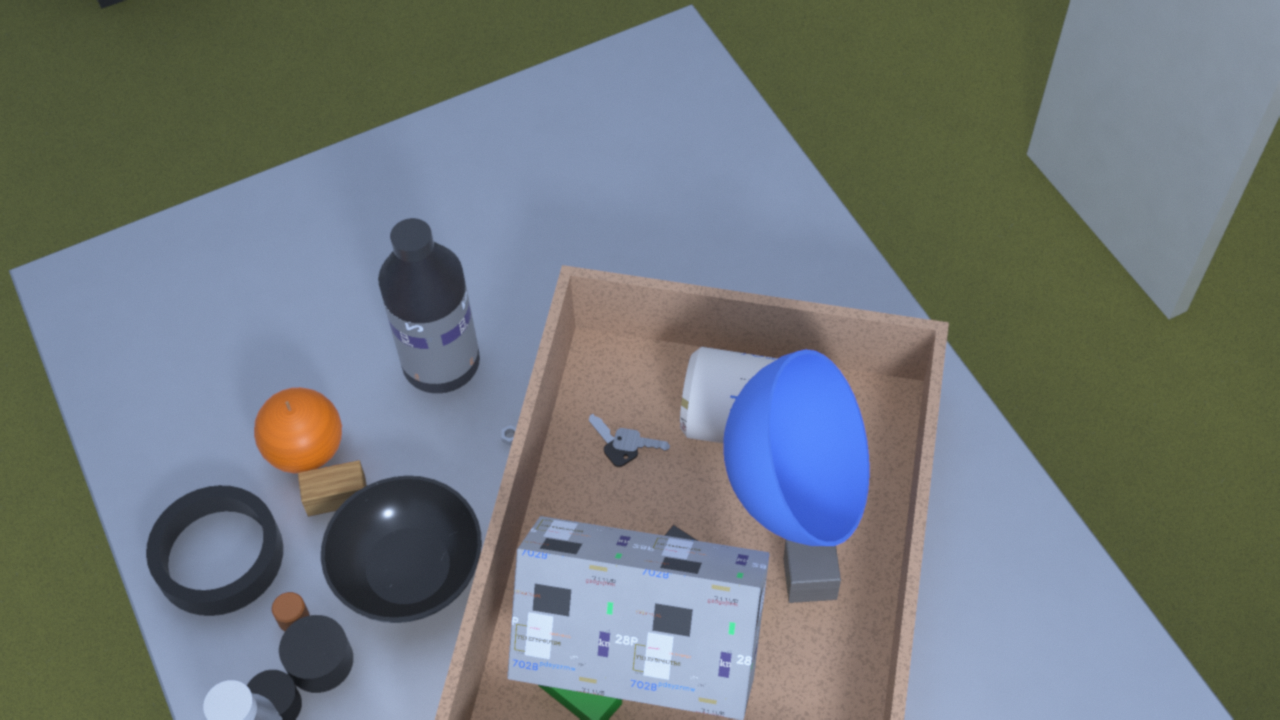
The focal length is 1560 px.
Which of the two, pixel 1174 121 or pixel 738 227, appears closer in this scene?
pixel 738 227

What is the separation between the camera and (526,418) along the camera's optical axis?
1142 mm

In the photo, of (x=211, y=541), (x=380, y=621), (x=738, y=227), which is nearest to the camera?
(x=380, y=621)

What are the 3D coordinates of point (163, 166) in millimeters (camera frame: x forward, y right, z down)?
(2579, -787, -320)

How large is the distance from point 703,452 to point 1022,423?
1185 mm

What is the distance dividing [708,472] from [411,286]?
0.874 ft

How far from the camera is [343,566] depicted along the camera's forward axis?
3.761 feet

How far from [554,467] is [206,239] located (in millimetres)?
380

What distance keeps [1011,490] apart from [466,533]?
1.354ft

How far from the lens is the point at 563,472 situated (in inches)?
47.21

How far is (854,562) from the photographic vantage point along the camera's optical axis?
1.153 metres

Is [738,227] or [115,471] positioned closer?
[115,471]

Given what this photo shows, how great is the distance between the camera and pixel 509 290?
129.8 centimetres

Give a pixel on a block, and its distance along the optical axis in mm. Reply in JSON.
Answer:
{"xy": [330, 486], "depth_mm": 1170}

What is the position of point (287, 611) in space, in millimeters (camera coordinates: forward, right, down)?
(1120, -253, 180)

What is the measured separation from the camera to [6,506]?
2.239 metres

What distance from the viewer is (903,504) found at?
1.178 metres

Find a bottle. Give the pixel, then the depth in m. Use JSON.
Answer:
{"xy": [428, 310], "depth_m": 1.149}

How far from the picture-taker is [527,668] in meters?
1.041
